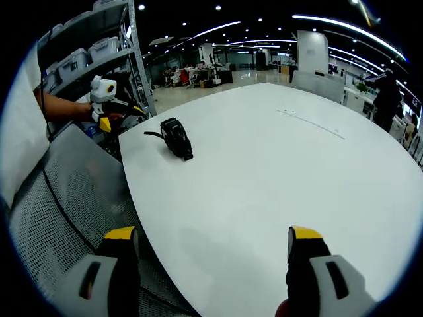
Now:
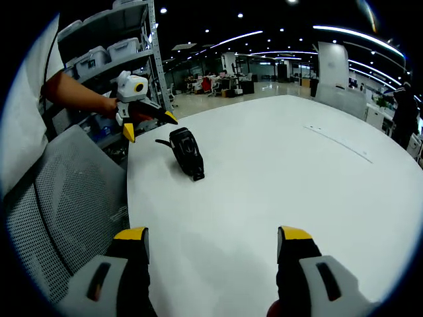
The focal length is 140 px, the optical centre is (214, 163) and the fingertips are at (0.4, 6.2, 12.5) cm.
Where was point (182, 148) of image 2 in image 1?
[172, 134]
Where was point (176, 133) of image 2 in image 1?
[166, 122]
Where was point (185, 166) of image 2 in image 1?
[176, 149]
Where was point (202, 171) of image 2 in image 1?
[190, 152]
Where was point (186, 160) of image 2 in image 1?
[177, 144]
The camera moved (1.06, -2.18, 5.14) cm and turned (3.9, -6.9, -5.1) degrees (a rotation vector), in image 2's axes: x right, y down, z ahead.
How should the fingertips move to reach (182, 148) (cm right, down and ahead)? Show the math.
Match in image 1: (172, 134)
Lens distortion: small
Without the rotation = (172, 134) rotated by (-3.9, 6.9, 5.1) degrees = (192, 142)
Shift in x = 192 - 182 = 10 px
Pixels from centre = 192 - 214 = -22 px
Depth = (focal length × move right - pixels from centre × move ahead) / shift = (140 × 1.06 - (-22) × 5.14) / 10 = (148.4 - (-113.08)) / 10 = 261.48 / 10 = 26.1 cm
Right of the camera = (x - centre x) × depth / focal length = (182 - 214) × 26.1 / 140 = -6.0 cm
Down from the camera = (y - centre y) × depth / focal length = (148 - 163) × 26.1 / 140 = -2.8 cm
From the fingertips = (right, down, depth) - fingertips = (-6.0, -2.8, 26.1) - (0.4, 6.2, 12.5) = (-6.4, -9.0, 13.6) cm
Is that point where the fingertips would close? no
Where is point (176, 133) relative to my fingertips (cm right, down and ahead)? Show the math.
Match in image 1: (166, 122)
Lens distortion: too large to triangulate
Depth by eye ≈ 27.6 cm
Right of the camera ≈ -7.7 cm
Down from the camera ≈ -6.2 cm
From the fingertips = (right, down, depth) - fingertips = (-7.7, -6.2, 27.6) - (0.4, 6.2, 12.5) = (-8.1, -12.4, 15.1) cm
Is that point where the fingertips would close? no
